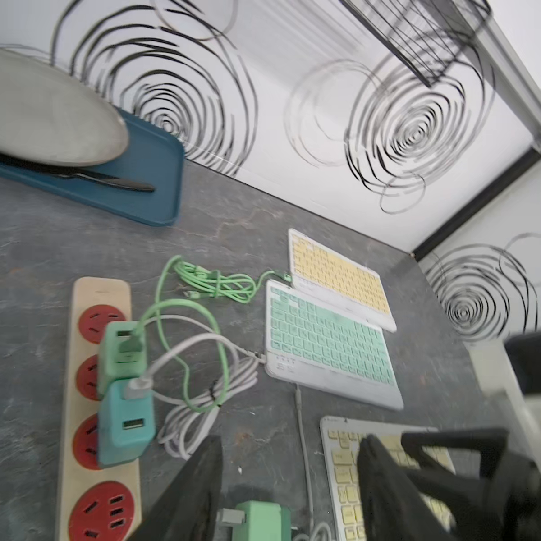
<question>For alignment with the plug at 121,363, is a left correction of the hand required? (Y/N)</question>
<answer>Y</answer>
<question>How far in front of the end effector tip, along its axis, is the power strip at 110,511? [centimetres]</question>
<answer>approximately 4.8 centimetres</answer>
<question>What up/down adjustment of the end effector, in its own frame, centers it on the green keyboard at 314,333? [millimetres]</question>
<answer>down 184 millimetres</answer>
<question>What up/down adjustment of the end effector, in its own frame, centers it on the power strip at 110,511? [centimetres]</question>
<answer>down 13.2 centimetres</answer>
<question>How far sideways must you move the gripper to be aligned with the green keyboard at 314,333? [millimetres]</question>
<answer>right 33 millimetres</answer>
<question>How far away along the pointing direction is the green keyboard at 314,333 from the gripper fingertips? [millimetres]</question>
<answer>approximately 294 millimetres</answer>
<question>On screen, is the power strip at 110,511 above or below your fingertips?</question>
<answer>below</answer>
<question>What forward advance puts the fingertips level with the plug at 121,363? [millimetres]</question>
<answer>approximately 97 millimetres</answer>
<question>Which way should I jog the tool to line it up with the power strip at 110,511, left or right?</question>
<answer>left</answer>
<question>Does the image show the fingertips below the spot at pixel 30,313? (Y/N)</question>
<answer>Y</answer>
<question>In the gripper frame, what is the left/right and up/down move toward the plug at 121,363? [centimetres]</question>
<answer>left 11.6 centimetres, then down 5.7 centimetres</answer>
